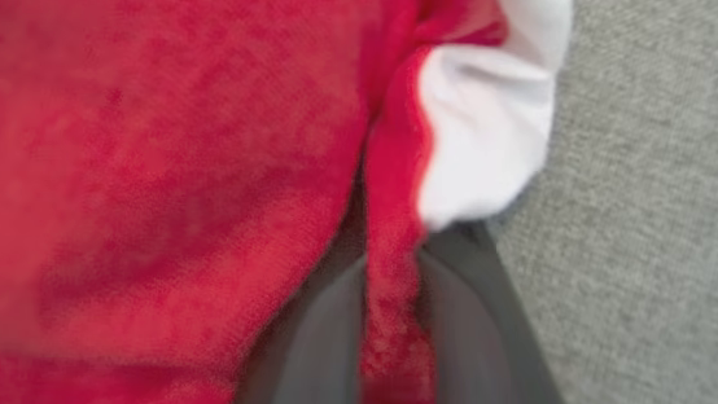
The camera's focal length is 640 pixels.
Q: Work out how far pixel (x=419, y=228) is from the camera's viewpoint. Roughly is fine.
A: Depth: 8 centimeters.
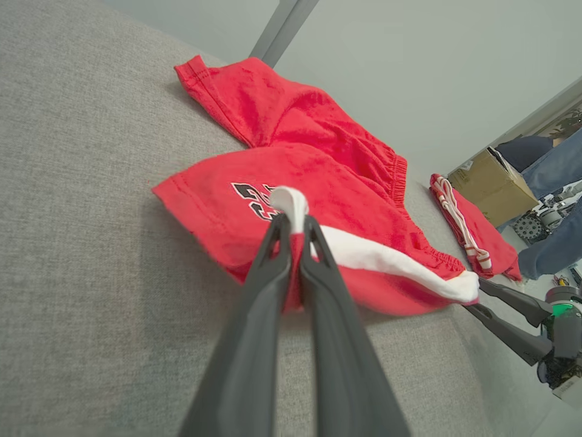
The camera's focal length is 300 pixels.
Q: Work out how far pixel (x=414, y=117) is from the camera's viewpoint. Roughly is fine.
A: Depth: 93 centimeters.
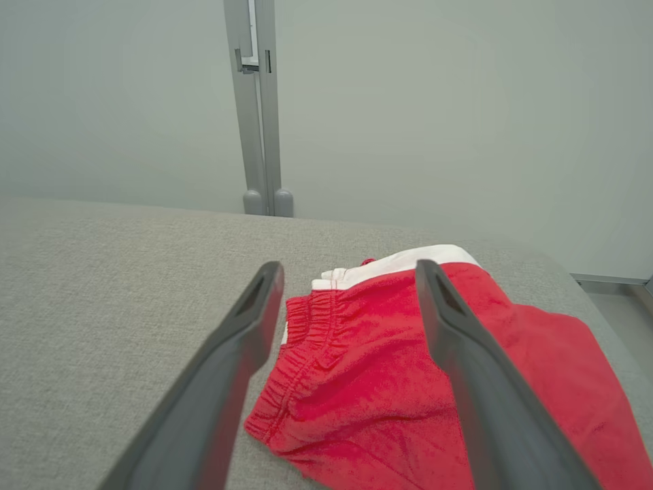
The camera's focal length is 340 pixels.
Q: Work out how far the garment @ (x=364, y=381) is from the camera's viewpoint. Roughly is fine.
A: Depth: 17 centimeters.
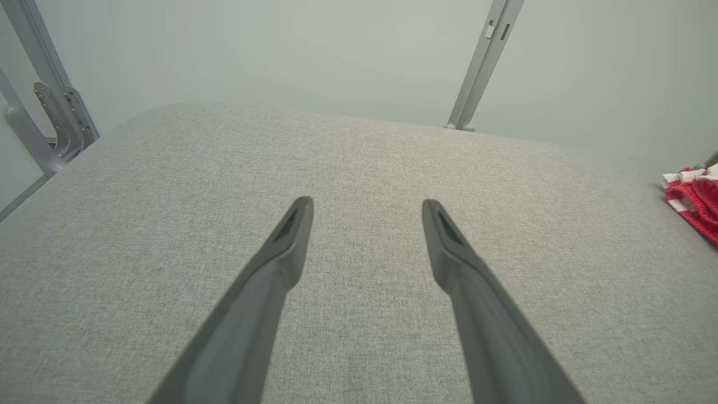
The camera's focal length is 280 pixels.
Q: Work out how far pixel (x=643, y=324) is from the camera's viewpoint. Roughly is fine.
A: Depth: 21 centimeters.
